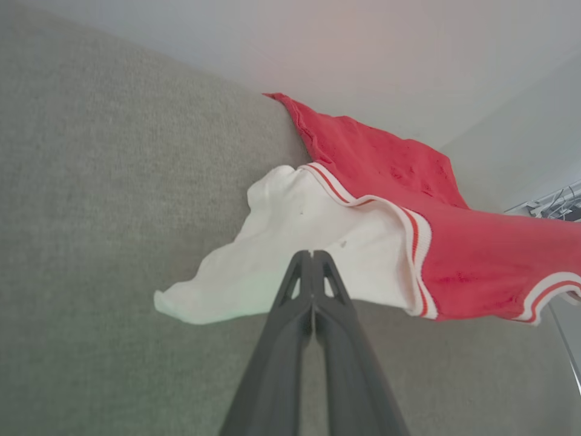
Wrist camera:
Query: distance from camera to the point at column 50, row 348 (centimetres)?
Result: 14.2
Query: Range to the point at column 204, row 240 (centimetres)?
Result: 20.5
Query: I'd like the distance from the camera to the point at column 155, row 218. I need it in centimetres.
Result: 19.5
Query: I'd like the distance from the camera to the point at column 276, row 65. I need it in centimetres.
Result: 38.9
